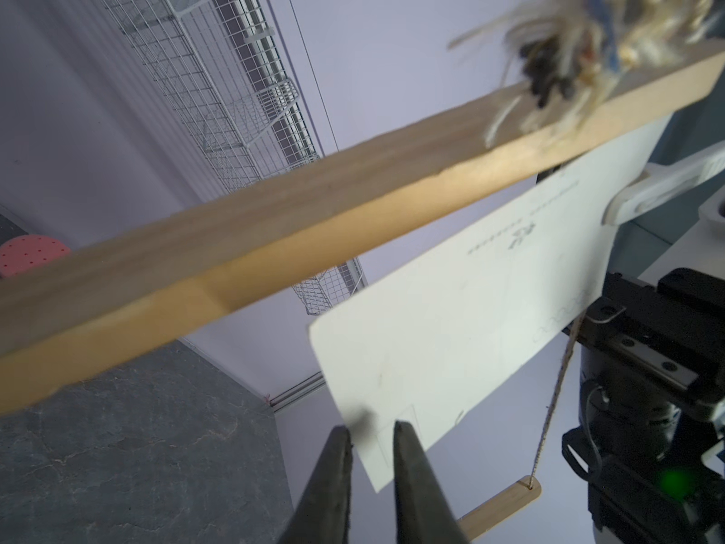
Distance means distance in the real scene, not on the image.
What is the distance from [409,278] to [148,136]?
500 millimetres

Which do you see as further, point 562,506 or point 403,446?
point 562,506

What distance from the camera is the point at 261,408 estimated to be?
83.5 cm

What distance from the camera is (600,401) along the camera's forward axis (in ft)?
0.664

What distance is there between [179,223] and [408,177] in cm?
5.3

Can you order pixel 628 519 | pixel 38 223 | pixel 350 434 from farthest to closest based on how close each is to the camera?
pixel 38 223 > pixel 628 519 > pixel 350 434

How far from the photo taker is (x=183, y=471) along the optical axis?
469 mm

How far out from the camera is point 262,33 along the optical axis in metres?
0.395

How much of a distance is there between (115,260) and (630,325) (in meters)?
0.223

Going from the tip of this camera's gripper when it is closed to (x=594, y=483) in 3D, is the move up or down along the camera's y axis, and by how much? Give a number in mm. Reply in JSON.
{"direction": "down", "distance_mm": 108}

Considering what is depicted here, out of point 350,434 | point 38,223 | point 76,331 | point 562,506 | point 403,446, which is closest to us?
point 76,331

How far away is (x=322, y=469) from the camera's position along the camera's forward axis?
76 mm

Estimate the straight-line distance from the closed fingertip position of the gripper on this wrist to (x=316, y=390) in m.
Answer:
0.912

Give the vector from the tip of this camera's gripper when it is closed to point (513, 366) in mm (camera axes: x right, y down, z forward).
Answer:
(75, -5, 58)

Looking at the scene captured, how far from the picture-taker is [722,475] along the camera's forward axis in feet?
0.636

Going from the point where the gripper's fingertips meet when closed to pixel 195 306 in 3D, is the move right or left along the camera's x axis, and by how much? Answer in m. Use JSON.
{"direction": "left", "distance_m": 0.033}

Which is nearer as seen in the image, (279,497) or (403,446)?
(403,446)

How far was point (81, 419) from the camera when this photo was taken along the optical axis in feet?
1.172

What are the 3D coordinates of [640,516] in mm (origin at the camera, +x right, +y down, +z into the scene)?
(191, 157, 209)

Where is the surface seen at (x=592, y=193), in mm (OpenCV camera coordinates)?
(86, -27, 113)

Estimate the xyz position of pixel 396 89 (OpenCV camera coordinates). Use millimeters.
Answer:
(59, -297, 527)

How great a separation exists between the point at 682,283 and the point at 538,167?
146 mm

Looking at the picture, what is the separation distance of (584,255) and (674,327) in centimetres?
6.3

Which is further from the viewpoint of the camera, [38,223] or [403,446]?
[38,223]

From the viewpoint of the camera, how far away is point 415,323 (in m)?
0.097

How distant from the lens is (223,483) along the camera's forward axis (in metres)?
0.541

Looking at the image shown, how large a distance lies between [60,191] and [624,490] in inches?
27.03
